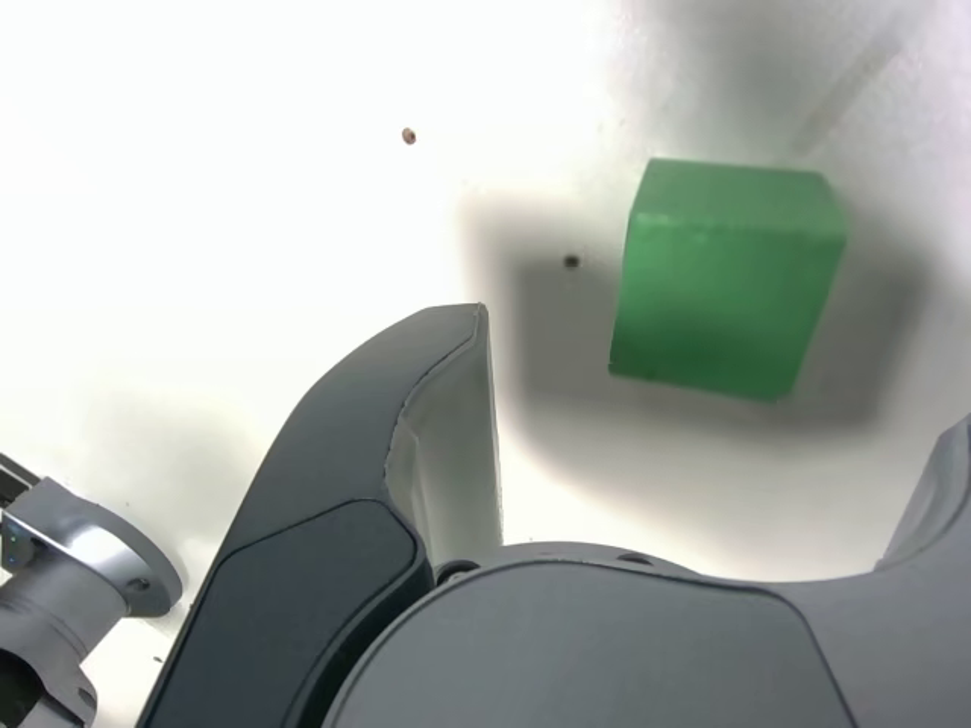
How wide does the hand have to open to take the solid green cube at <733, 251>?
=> 4.0 cm
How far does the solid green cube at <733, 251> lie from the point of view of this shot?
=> 11.7 cm
